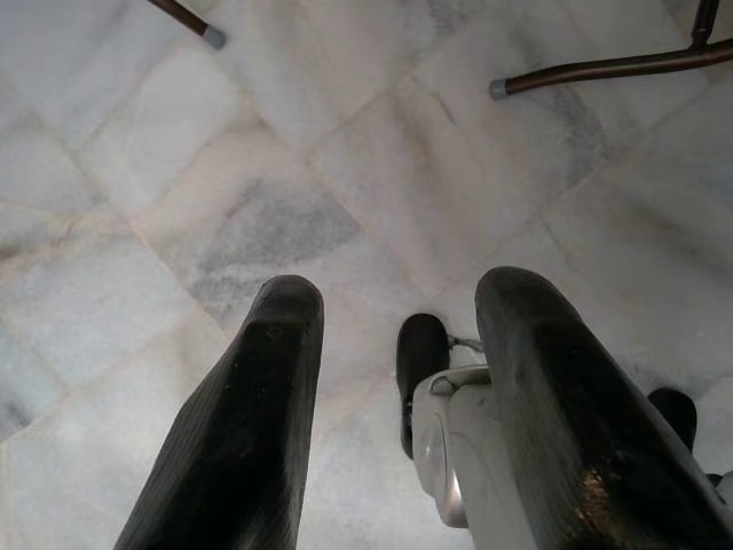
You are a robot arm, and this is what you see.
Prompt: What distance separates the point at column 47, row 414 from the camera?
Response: Around 26.7 in

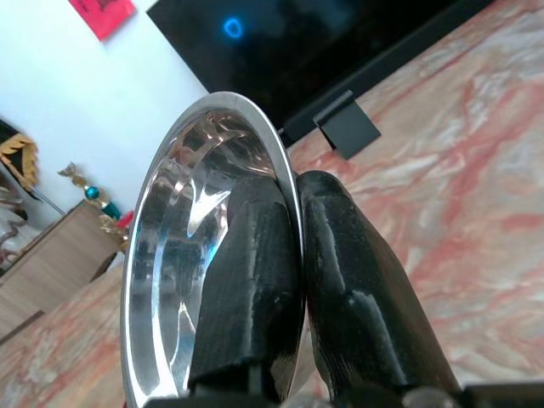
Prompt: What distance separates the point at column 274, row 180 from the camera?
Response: Around 3.6 in

